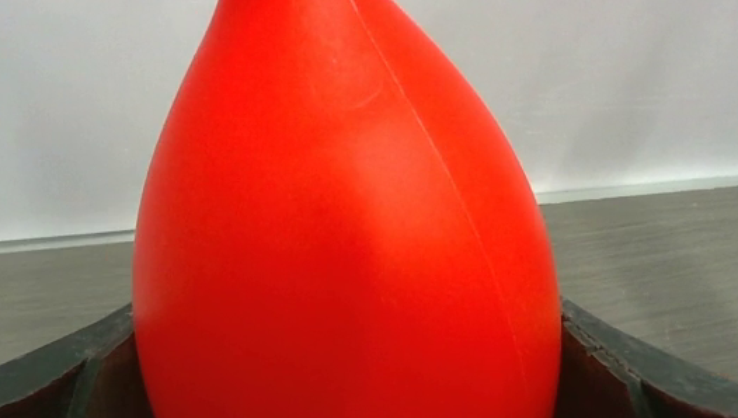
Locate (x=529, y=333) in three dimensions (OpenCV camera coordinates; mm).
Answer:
(21, 16, 80)

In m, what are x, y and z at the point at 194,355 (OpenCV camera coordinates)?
(-0.023, 0.019, 0.079)

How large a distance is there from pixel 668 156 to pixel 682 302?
16.8 cm

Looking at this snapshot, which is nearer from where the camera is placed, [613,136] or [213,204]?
[213,204]

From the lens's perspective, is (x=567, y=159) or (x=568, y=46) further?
(x=567, y=159)

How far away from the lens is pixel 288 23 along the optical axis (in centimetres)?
7.2

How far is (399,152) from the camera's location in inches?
2.80

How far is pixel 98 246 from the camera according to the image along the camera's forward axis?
46.6 cm

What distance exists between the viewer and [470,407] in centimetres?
7.5

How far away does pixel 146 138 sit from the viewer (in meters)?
0.440

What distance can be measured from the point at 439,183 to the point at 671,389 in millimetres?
38

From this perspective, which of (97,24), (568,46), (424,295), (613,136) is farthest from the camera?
(613,136)

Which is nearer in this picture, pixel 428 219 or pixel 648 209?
pixel 428 219

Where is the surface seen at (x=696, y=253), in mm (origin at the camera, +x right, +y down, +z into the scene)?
(301, 41, 554)

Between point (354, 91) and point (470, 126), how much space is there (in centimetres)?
1.7

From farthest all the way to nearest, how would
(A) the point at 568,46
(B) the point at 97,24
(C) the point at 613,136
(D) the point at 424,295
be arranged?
(C) the point at 613,136 → (A) the point at 568,46 → (B) the point at 97,24 → (D) the point at 424,295

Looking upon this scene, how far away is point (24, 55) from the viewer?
1.226 feet

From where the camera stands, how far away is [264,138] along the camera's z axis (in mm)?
72

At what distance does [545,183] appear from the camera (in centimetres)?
58.9

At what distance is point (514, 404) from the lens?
0.259 feet

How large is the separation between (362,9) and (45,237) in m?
0.479

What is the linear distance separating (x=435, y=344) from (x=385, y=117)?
0.091 ft
